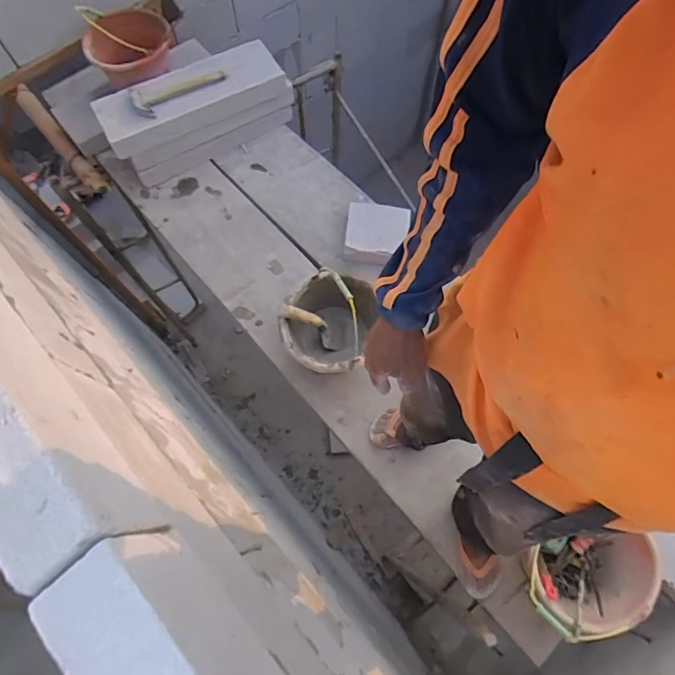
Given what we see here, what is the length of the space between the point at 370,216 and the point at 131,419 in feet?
3.43

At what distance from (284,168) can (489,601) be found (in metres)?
1.55

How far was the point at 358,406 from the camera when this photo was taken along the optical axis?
1.44 metres

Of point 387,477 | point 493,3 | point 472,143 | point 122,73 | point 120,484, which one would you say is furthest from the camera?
point 122,73

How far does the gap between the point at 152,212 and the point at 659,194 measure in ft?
5.81

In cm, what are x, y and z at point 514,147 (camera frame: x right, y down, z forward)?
(15.0, -16.1, 38.7)

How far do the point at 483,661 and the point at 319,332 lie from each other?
147.1 cm

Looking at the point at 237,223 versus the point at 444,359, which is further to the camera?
the point at 237,223

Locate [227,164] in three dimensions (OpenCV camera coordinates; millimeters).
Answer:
(-435, -683, 1790)

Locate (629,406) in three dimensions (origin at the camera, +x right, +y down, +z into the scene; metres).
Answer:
(0.161, 0.037, 0.259)

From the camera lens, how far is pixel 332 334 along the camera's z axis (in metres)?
1.38

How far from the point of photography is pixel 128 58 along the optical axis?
1.52 meters

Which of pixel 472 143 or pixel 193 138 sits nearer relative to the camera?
pixel 472 143

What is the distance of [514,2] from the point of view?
0.810 feet

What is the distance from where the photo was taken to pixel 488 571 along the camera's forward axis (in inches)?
47.64

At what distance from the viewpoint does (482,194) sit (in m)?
0.42

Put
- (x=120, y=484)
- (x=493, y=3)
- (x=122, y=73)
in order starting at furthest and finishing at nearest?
(x=122, y=73) > (x=120, y=484) > (x=493, y=3)

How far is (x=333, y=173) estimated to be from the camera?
1744mm

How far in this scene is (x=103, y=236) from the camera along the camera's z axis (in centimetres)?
217.0

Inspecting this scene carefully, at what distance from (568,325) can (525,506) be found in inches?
16.30

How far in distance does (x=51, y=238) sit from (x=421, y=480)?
1873 millimetres

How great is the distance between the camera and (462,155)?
0.40 metres

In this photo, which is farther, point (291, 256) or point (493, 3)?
point (291, 256)
